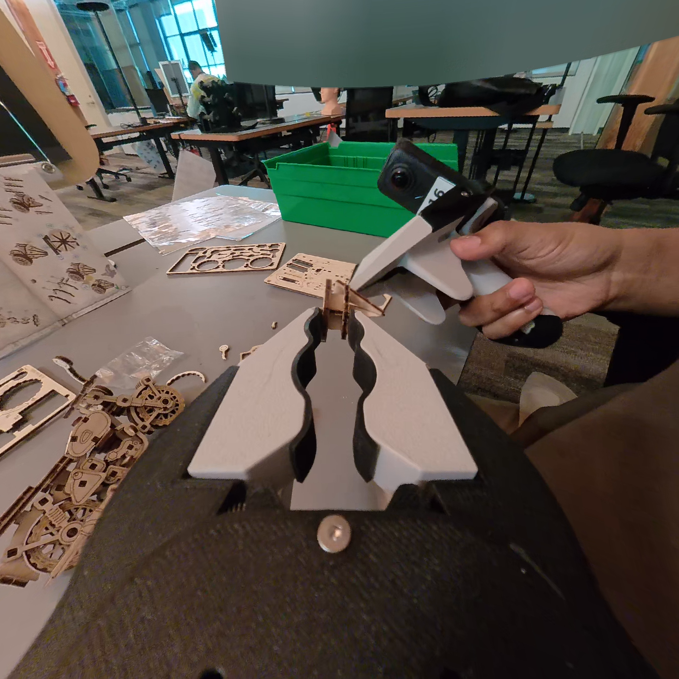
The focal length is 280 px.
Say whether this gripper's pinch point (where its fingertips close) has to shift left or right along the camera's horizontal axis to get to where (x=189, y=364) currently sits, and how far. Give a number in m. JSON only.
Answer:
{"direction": "left", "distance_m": 0.148}

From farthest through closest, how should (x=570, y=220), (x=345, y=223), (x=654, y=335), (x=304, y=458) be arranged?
(x=570, y=220) → (x=345, y=223) → (x=654, y=335) → (x=304, y=458)

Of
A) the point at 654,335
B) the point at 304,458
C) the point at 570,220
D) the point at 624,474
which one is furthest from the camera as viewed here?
the point at 570,220

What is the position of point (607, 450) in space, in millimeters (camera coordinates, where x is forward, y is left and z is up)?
(155, -146, -61)

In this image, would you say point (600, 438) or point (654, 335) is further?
point (654, 335)

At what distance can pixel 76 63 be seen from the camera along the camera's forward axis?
4.612 metres

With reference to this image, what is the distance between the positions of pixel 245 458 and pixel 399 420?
4.0 cm

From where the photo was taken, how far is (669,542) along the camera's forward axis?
11.3 cm

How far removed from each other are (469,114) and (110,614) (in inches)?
67.55

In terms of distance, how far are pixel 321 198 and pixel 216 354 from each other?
0.336 m

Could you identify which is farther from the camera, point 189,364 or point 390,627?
point 189,364

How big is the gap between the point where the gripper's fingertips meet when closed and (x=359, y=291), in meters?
0.023

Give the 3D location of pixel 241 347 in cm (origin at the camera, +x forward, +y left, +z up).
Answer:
(29.4, 10.1, -0.8)

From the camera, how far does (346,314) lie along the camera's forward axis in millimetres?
140

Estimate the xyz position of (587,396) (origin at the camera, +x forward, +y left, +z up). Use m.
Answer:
(0.227, -0.198, -0.046)

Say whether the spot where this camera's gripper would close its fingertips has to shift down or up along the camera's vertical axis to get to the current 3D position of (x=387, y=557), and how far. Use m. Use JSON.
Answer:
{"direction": "down", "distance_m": 0.051}

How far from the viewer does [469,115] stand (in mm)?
1267

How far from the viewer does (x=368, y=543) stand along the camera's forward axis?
0.161 ft

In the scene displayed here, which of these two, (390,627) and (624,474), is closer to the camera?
(390,627)

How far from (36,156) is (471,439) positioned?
0.535 metres

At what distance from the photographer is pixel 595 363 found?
1161 millimetres

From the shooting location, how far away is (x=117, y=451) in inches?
7.19

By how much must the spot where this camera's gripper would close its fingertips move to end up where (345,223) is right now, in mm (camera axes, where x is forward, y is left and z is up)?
(342, -11, 187)

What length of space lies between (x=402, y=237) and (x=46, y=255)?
414 millimetres

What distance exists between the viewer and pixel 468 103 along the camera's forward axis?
50.37 inches

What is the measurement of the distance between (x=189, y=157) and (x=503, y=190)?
2.673 metres

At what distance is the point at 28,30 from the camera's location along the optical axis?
4049 millimetres
